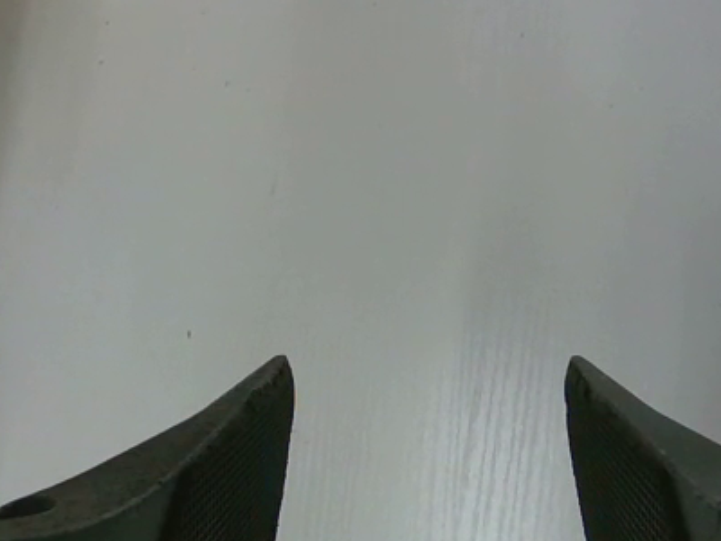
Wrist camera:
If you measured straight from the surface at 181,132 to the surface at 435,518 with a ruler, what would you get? 9.9 inches
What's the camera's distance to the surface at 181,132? 16.0 inches
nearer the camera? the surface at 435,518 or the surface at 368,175 the surface at 435,518
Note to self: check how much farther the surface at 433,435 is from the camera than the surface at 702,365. 2.0 inches
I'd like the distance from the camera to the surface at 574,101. 11.3 inches
